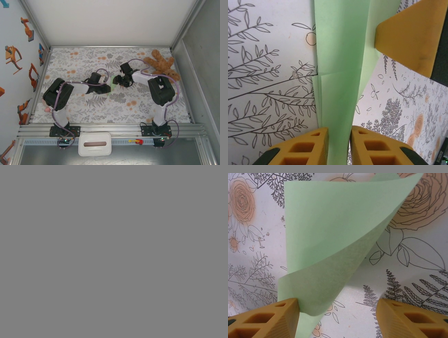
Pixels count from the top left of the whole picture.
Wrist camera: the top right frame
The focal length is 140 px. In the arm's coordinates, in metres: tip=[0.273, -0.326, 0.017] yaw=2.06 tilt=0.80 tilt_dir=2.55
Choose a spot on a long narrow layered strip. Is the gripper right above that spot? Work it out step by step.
Long narrow layered strip: pixel (339, 61)
Where the gripper would land: (339, 132)
Gap right in the image ≈ 0.002 m
Gap up in the image ≈ 0.048 m
Image right, in the arm's axes = (cos(yaw), sin(yaw)) = (cos(2.06), sin(2.06)) = (-0.470, 0.883)
Image up, in the arm's axes = (-sin(yaw), cos(yaw)) = (-0.883, -0.470)
Move = gap right × image right + gap up × image up = 0.002 × (-0.470, 0.883) + 0.048 × (-0.883, -0.470) = (-0.043, -0.021) m
Target = tip + move = (0.273, -0.326) + (-0.043, -0.021) = (0.230, -0.347) m
Distance to move = √((-0.043)² + (-0.021)²) = 0.048 m
Lined up (within 0.02 m)? 0.048 ≥ 0.02, so no
